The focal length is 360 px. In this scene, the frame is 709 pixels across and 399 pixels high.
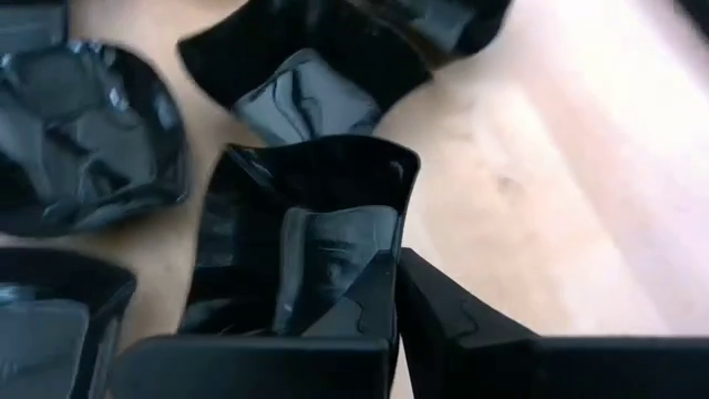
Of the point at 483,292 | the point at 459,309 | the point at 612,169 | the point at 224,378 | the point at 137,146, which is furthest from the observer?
the point at 612,169

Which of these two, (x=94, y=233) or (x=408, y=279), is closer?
(x=408, y=279)

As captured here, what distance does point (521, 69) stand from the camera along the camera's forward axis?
0.223 m

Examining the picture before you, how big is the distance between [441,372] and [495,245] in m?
0.129

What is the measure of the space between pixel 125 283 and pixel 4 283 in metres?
0.035

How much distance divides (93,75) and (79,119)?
2.3cm

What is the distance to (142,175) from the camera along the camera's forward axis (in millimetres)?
144

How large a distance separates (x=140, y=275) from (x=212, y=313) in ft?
0.177

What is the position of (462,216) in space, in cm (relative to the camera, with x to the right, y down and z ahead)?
(5.4, 0.8, 18.3)

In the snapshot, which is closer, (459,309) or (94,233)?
(459,309)

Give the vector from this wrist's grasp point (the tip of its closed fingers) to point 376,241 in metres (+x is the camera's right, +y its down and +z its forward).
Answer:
(-0.004, -0.006, 0.004)

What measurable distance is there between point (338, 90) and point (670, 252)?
19.7 cm

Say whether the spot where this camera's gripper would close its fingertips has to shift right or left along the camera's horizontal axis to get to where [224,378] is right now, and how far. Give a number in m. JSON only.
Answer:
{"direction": "left", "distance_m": 0.024}

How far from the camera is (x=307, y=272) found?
12.0 centimetres

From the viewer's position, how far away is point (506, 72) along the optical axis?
22.0cm

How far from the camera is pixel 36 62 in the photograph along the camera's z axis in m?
0.156

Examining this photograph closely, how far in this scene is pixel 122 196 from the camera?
5.59 inches

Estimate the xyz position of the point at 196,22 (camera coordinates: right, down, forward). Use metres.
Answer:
(-0.091, -0.102, 0.203)

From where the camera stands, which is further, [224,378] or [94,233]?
[94,233]

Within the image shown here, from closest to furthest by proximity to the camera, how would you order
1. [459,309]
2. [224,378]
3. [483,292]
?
[224,378]
[459,309]
[483,292]

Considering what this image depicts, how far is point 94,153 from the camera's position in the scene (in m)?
0.145

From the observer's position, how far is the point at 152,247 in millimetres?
158

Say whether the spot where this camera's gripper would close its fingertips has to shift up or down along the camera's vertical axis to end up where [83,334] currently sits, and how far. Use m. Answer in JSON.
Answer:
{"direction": "down", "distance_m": 0.026}

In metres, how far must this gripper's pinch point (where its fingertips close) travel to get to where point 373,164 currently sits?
0.032

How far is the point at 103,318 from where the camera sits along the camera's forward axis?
12.4 cm

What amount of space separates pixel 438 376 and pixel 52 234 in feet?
0.489

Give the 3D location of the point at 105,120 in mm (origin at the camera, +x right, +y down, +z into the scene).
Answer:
(-108, -35, 153)
